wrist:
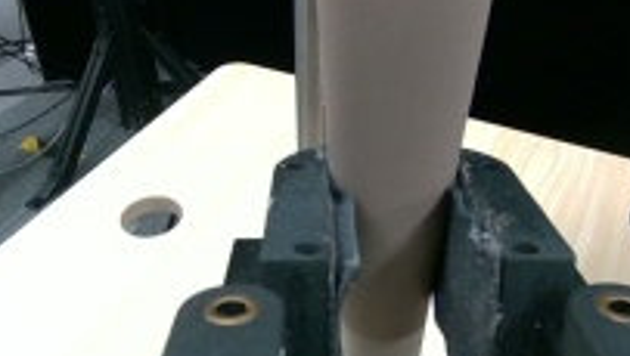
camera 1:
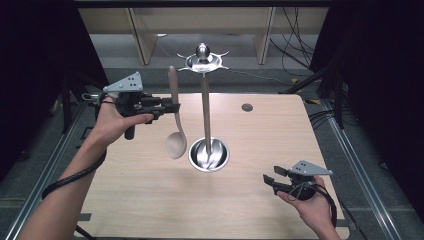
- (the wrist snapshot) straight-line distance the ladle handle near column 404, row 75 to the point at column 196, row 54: 155 cm
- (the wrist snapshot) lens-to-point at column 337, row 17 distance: 7 cm
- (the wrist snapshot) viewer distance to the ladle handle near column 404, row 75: 8 cm
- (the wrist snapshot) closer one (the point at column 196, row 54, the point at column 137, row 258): the point at column 137, row 258
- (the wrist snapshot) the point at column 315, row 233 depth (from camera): 8 cm
